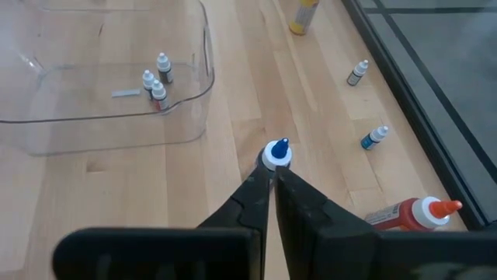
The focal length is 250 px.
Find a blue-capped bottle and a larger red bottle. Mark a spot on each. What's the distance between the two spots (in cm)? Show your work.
Blue-capped bottle: at (373, 138), depth ≈ 34.6 cm
Larger red bottle: at (420, 214), depth ≈ 24.1 cm
Gap across the image ≈ 7.4 cm
Depth gap = 34.6 − 24.1 = 10.5 cm
Straight-line distance = √(gap across the image² + depth gap²) = √(7.4² + 10.5²) = 12.8 cm
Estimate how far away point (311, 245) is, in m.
0.064
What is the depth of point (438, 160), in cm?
35.6
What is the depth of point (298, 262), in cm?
7.6
